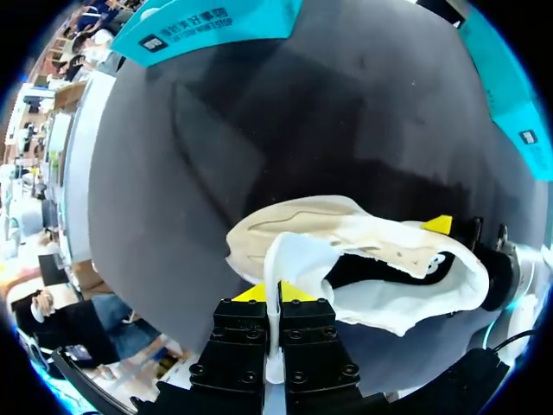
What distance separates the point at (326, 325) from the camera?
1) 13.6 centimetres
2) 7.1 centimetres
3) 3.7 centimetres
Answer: 2)
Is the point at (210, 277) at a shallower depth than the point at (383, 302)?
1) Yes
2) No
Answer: 2)
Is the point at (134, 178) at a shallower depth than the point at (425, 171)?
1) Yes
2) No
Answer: 2)
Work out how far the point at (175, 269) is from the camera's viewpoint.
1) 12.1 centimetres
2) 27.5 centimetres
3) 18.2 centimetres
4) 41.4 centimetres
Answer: 2)
